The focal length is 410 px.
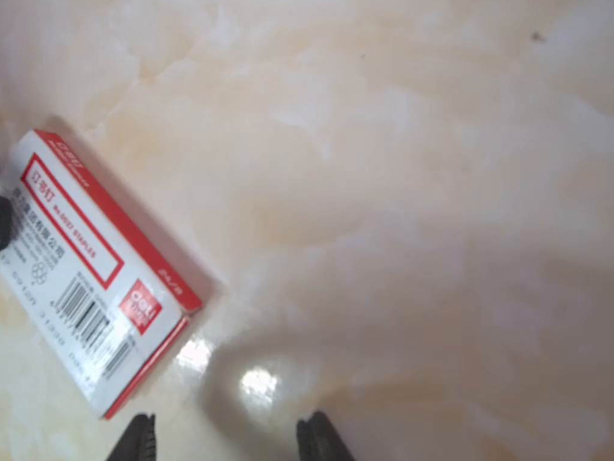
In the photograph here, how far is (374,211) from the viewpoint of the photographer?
9.5 centimetres

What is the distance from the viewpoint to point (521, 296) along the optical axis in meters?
0.091

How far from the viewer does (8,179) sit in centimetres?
10.8

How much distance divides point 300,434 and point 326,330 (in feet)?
0.080

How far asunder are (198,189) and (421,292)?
0.188 ft

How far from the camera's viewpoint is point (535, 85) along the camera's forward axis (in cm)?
8.8

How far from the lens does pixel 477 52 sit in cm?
8.9

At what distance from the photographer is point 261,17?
9.7cm

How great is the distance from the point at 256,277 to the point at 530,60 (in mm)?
71

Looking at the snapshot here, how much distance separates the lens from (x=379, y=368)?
97mm

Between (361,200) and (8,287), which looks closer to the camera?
(361,200)

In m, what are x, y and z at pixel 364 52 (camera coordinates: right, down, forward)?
(0.012, -0.037, 0.093)

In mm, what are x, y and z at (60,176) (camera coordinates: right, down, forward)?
(-70, -14, 103)

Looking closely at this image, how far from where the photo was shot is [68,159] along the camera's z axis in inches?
4.18

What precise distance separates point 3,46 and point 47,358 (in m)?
0.097

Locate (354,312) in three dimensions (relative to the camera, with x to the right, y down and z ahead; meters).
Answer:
(0.010, 0.017, 0.097)

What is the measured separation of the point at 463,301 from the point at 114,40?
108 mm

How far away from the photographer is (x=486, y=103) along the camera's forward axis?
0.293ft

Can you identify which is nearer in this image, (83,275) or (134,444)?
(134,444)

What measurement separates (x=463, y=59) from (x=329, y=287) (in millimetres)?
53

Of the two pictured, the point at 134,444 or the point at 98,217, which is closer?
the point at 134,444
